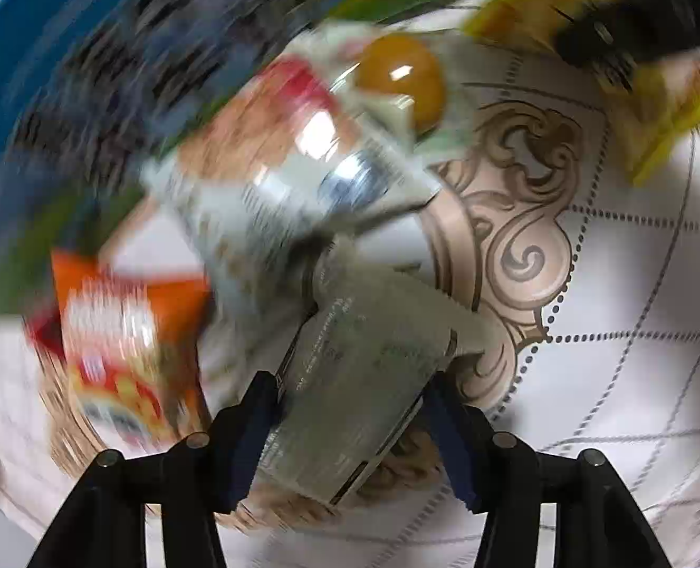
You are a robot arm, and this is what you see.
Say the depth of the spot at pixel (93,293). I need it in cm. 10.6 cm
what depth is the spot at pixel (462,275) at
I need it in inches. 4.3 in
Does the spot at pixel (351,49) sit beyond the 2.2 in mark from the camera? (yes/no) yes
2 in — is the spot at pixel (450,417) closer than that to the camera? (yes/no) no
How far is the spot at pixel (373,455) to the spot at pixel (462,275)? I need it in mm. 71 mm
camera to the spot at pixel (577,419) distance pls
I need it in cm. 10.5 cm
